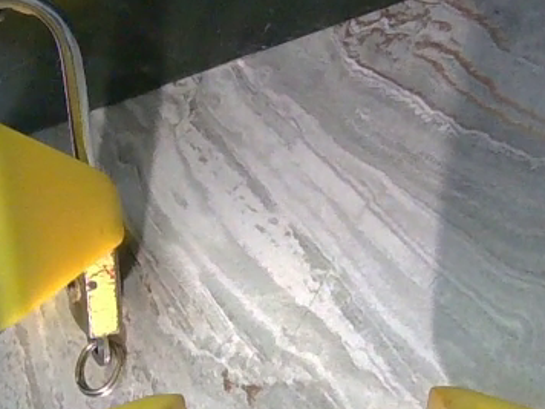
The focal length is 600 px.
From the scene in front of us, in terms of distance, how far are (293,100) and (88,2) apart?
4.8 centimetres

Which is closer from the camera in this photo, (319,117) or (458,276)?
(458,276)

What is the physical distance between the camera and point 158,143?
0.17 metres

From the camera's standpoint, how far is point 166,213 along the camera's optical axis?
0.517 ft

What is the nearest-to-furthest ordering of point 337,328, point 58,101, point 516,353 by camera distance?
point 516,353, point 337,328, point 58,101

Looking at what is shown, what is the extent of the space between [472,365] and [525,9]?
0.06 m

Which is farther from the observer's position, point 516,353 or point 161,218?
point 161,218

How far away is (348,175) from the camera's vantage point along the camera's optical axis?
122 mm

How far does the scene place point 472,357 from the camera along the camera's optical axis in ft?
0.32

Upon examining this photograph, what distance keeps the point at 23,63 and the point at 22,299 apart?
78 mm

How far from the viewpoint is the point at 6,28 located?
0.448 feet

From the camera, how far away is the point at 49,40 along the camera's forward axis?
142mm

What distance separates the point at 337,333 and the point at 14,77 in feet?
0.36

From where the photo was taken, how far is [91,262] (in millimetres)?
118

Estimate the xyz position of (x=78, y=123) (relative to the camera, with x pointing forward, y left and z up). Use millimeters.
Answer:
(142, 45, 19)

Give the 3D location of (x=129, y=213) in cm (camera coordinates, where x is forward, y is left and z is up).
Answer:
(16.8, 4.0, -0.3)

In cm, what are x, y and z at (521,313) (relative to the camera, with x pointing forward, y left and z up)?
(9.4, -4.0, -1.8)

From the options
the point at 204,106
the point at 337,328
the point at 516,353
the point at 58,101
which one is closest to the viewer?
the point at 516,353

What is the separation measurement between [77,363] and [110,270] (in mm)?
36

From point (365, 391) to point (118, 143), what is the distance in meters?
0.11

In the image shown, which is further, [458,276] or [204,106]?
[204,106]

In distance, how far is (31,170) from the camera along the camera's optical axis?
10.7 cm

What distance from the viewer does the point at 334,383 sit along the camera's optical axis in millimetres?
115
